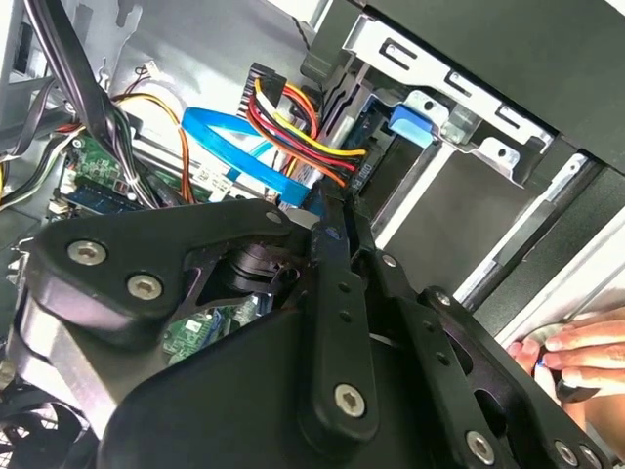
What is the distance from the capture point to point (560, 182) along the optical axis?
14.6cm

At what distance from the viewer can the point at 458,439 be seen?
6.4 cm

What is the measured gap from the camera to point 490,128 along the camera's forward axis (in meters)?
0.147

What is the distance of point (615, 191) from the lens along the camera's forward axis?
0.141 meters

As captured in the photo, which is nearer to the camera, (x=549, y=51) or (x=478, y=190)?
(x=549, y=51)

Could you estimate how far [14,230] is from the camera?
30.1cm

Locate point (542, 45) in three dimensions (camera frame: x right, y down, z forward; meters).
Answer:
(0.073, -0.059, 0.120)

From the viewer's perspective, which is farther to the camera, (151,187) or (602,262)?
(602,262)

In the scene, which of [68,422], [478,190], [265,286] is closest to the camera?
[265,286]

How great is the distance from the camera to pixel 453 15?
11.6 cm

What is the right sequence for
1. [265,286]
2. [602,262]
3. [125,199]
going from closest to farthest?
[265,286] → [125,199] → [602,262]

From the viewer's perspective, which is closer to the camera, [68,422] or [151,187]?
[151,187]

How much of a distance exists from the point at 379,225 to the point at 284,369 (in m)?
0.108

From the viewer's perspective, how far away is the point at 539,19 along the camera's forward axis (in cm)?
11.7

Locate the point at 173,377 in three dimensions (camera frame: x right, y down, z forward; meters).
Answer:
(-0.022, 0.023, 0.062)

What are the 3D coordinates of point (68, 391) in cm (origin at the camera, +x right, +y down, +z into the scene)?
(-4.5, 2.9, 7.1)

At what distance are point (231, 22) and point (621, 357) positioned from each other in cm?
41.5

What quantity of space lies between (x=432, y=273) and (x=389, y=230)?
6.9 cm

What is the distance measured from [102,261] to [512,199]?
165 millimetres

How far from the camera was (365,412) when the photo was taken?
63mm

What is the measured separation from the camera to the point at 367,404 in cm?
6.4

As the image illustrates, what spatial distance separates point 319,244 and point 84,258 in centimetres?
6.2
